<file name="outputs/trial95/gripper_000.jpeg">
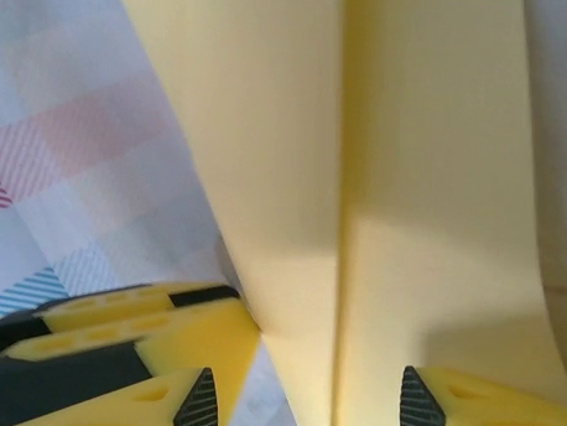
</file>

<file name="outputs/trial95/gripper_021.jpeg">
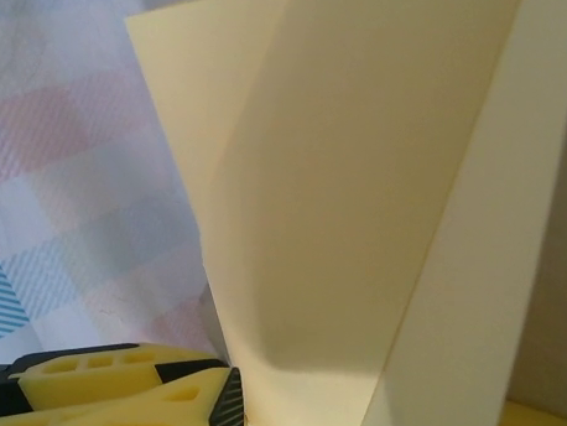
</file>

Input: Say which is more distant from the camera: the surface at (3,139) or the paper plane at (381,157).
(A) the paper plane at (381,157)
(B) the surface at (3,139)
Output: B
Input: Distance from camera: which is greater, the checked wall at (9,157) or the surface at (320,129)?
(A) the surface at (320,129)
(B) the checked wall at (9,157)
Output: B
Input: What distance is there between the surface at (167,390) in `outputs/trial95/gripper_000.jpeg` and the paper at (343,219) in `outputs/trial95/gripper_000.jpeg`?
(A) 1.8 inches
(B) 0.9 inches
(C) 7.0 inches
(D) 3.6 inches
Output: A
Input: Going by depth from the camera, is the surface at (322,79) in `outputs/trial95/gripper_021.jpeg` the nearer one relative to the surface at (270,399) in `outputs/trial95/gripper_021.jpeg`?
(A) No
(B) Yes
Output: B
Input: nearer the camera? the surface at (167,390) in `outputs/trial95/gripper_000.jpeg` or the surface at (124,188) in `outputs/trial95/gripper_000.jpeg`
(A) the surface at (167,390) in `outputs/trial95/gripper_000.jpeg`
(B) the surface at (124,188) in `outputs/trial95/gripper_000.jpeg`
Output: A
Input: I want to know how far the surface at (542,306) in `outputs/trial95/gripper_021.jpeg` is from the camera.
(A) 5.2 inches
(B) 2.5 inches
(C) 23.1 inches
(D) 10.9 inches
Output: B
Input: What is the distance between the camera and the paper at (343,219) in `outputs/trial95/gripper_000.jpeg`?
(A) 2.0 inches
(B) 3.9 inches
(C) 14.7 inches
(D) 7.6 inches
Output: B
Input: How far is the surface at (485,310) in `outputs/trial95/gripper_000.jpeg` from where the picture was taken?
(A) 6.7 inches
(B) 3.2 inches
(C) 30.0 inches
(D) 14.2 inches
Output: B
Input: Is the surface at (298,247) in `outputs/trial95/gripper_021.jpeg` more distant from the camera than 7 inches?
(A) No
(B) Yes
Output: A
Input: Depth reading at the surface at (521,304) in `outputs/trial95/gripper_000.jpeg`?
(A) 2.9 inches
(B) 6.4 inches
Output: A
